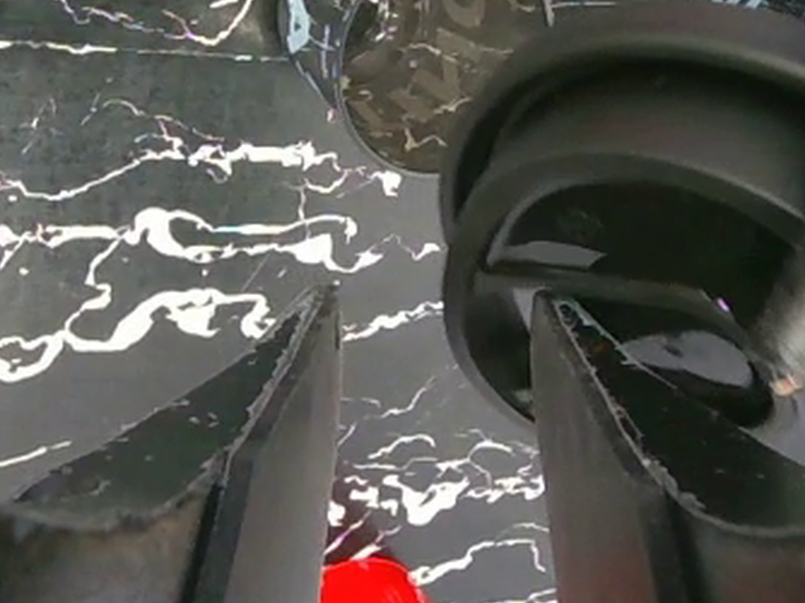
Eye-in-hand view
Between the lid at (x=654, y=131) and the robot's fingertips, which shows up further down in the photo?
The robot's fingertips are further down in the photo.
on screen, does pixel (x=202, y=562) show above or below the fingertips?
In the photo, pixel (x=202, y=562) is below the fingertips.
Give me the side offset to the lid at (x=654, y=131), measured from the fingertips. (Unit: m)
Should be 0.027 m to the right.
